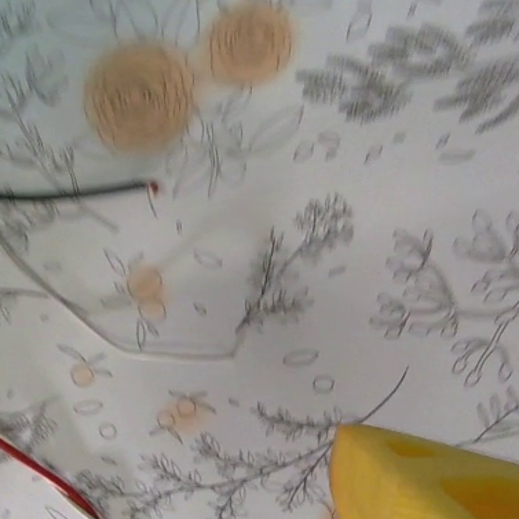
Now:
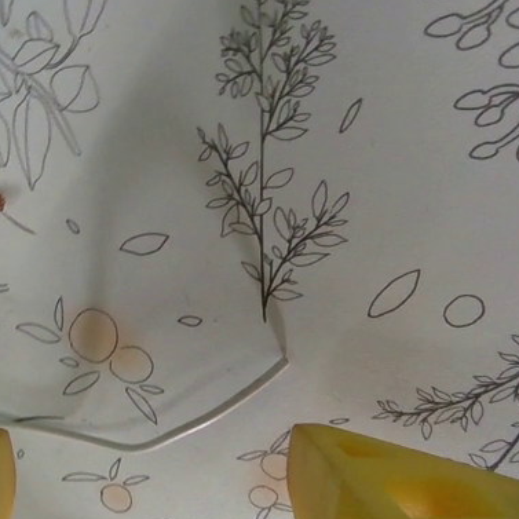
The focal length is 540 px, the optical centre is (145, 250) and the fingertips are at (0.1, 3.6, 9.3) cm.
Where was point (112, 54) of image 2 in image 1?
[260, 168]
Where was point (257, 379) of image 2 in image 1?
[211, 355]
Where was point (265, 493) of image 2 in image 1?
[168, 418]
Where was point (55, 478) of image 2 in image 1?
[54, 343]
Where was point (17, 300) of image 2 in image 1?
[117, 238]
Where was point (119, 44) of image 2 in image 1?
[266, 168]
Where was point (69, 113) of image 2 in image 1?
[220, 178]
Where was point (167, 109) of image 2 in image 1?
[265, 210]
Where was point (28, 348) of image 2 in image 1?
[100, 265]
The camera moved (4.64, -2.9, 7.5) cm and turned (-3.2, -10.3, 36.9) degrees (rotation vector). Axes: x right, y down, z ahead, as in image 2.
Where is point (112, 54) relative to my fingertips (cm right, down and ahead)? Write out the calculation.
Match in image 1: (260, 168)
Lens distortion: small
Without the rotation = (260, 168) rotated by (3.2, 10.3, -36.9) degrees = (274, 47)
Disparity in x = 274 − 112 = 162 px
Pixels from centre = 274 − 145 = 129 px
Depth = (focal length × move right − pixels from centre × move ahead) ÷ disparity = (540 × 4.64 − 129 × 7.5) ÷ 162 = (2505.6 − 967.5) ÷ 162 = 1538.1 ÷ 162 = 9.5 cm
Right of the camera = (x − centre x) × depth ÷ focal length = (112 − 145) × 9.5 ÷ 540 = -0.6 cm
Down from the camera = (y − centre y) × depth ÷ focal length = (54 − 250) × 9.5 ÷ 540 = -3.4 cm
From the fingertips = (right, down, depth) − fingertips = (-0.6, -3.4, 9.5) − (0.1, 3.6, 9.3) = (-0.7, -7.0, 0.2) cm
Between the fingers? no
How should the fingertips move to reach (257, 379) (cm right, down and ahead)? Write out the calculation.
Match in image 1: (211, 355)
Lens distortion: small
Without the rotation = (211, 355) rotated by (3.2, 10.3, -36.9) degrees = (349, 236)
Disparity in y = 236 − 379 = -143 px
Pixels from centre = 236 − 250 = -14 px
Depth = (focal length × move down − pixels from centre × move ahead) ÷ disparity = (540 × (-2.9) − (-14) × 7.5) ÷ (-143) = (-1566 − (-105)) ÷ (-143) = -1461 ÷ (-143) = 10.2 cm
Right of the camera = (x − centre x) × depth ÷ focal length = (257 − 145) × 10.2 ÷ 540 = 2.1 cm
Down from the camera = (y − centre y) × depth ÷ focal length = (379 − 250) × 10.2 ÷ 540 = 2.4 cm
From the fingertips = (right, down, depth) − fingertips = (2.1, 2.4, 10.2) − (0.1, 3.6, 9.3) = (2.0, -1.2, 0.9) cm
Between the fingers? maybe
